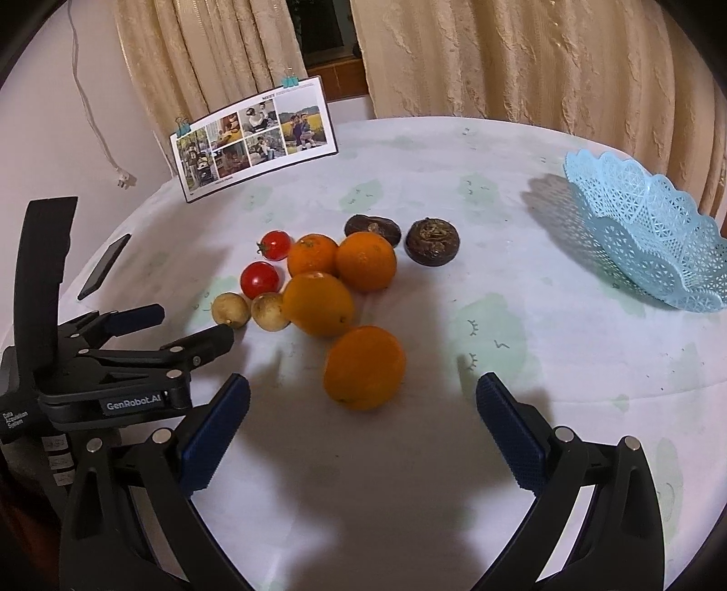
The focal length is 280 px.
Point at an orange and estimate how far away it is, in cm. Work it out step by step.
Location: (316, 302)
Edge pixels: (282, 304), (353, 304)
Span in the image = 353 − 282 = 71 px
Real span ≈ 4.0 cm
Distance = focal length × real span ÷ span in the image = 280 × 4.0 ÷ 71 = 15.8 cm
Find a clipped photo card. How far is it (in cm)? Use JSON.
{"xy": [273, 130], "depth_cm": 38.0}
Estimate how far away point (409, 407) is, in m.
0.128
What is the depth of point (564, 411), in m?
0.104
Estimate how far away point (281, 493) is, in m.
0.107
